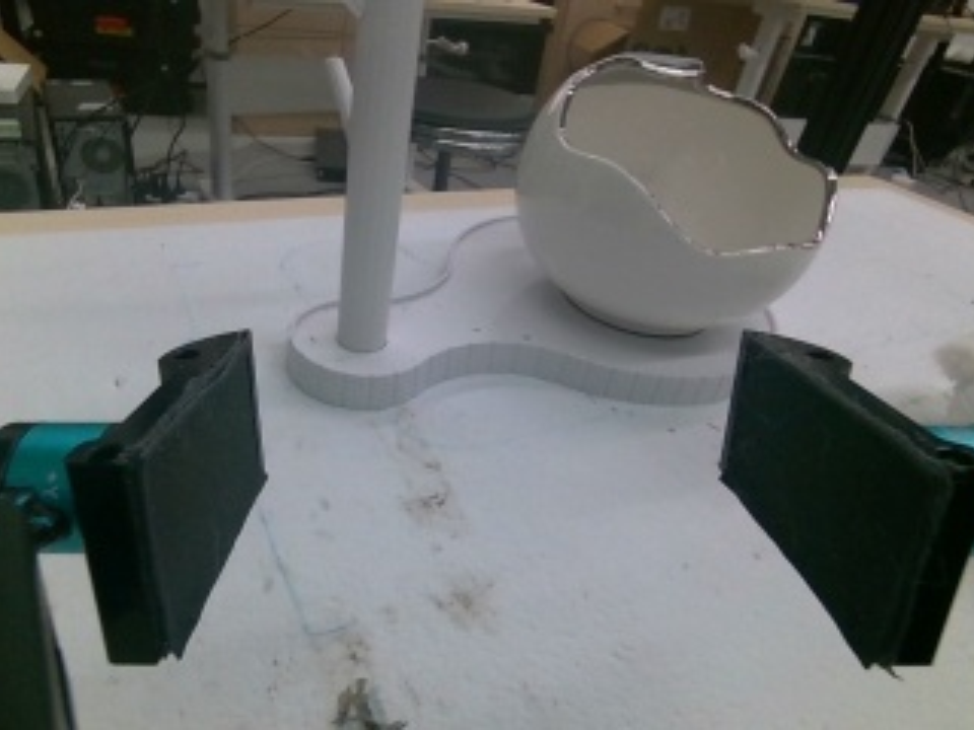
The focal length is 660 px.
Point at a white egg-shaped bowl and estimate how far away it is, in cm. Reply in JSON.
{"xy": [634, 202], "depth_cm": 24.8}
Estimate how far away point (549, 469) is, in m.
0.240
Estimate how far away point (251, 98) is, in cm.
184.7
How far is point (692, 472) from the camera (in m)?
0.250
